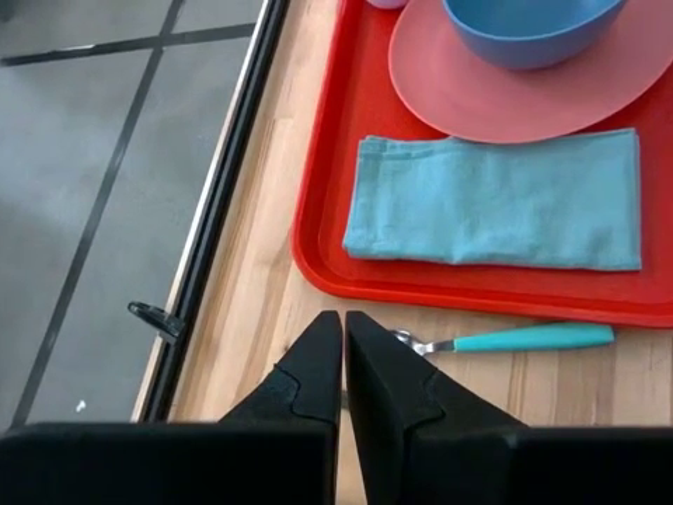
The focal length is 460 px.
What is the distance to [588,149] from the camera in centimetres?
38.1

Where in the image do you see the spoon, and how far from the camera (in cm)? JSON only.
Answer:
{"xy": [513, 338], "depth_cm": 35.5}

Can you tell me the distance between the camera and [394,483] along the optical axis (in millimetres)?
69

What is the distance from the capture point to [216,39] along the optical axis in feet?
6.273

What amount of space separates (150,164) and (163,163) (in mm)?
66

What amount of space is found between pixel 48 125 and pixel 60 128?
105mm

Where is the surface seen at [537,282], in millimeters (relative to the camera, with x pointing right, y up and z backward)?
(158, -24, -369)

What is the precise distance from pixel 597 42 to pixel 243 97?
36.1 cm

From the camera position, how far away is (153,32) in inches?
82.25

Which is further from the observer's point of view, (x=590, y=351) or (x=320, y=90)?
(x=320, y=90)

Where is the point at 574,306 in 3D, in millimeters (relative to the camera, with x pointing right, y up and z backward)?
(174, -40, -344)

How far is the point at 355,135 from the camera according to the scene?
0.474 meters

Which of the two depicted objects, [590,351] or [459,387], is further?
[590,351]

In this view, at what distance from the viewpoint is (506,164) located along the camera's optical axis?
0.400m

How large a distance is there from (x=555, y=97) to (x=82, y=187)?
6.542 feet

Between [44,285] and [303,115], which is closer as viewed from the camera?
[303,115]

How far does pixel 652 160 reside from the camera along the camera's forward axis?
370mm

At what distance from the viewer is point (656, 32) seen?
386mm
